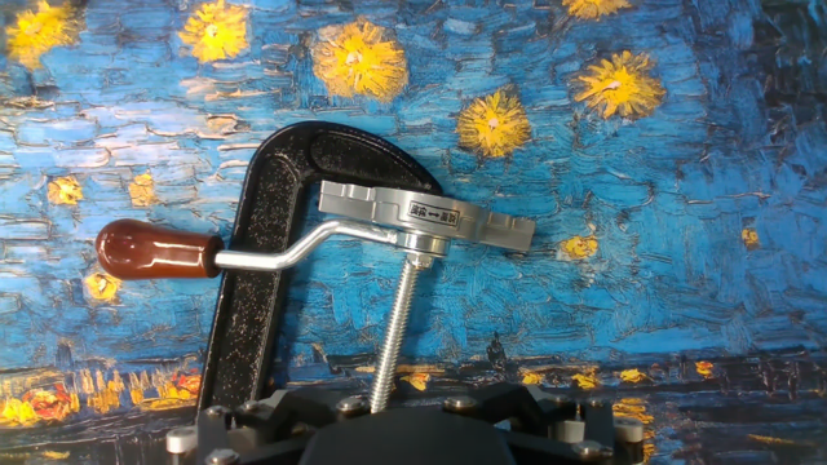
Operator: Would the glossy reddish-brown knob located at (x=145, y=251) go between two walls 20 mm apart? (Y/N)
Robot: N
